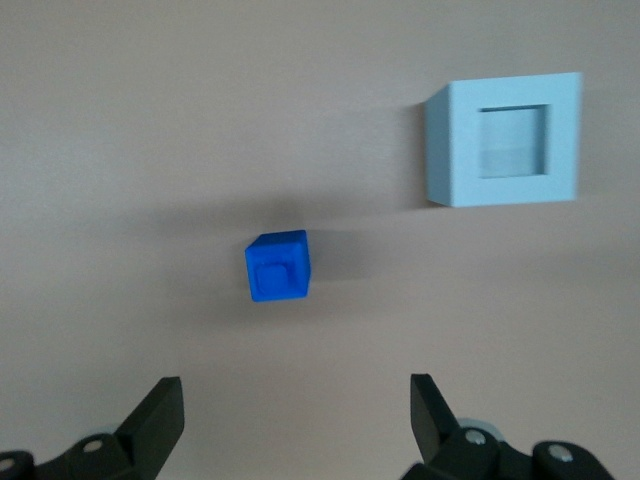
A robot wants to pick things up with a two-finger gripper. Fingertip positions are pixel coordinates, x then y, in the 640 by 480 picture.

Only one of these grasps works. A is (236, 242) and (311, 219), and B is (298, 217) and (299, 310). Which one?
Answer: B

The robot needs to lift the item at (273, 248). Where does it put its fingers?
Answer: [[242, 270], [318, 262]]

